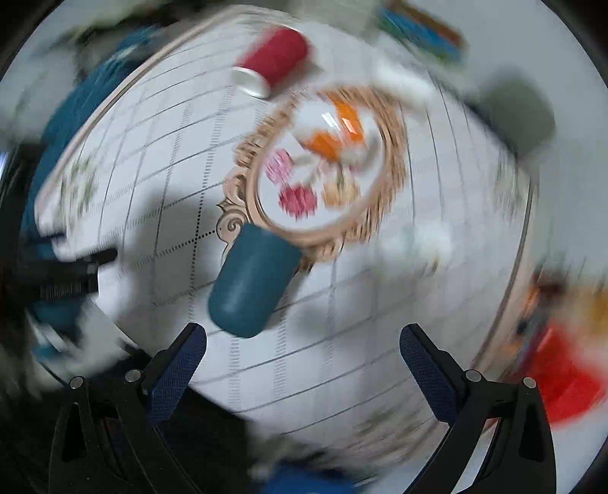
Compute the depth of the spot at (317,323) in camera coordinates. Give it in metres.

0.341 m

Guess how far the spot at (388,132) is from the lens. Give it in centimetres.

37.5 cm

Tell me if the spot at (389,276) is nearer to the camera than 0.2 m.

no

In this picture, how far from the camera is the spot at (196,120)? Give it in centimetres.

33.9 cm

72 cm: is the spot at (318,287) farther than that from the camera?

no

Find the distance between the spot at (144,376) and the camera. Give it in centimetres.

6.2 cm

